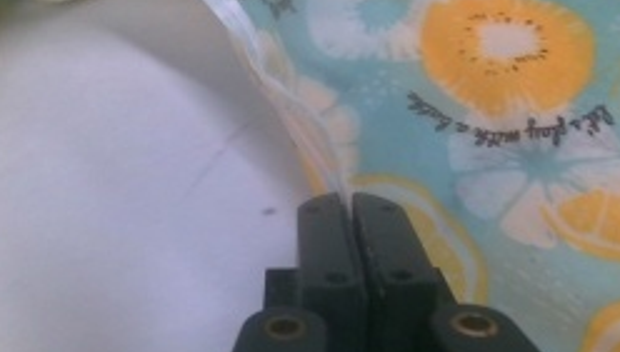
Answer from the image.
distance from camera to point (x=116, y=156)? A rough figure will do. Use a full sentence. Point (x=116, y=156) appears at a camera distance of 16 centimetres.
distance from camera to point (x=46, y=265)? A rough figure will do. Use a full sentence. Point (x=46, y=265) appears at a camera distance of 13 centimetres.
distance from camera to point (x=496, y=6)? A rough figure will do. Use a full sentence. Point (x=496, y=6) appears at a camera distance of 18 centimetres.
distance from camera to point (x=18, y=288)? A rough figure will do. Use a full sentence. Point (x=18, y=288) appears at a camera distance of 13 centimetres.
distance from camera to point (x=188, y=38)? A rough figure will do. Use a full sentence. Point (x=188, y=38) appears at a camera distance of 18 centimetres.
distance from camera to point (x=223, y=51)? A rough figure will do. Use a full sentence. Point (x=223, y=51) appears at a camera distance of 17 centimetres.
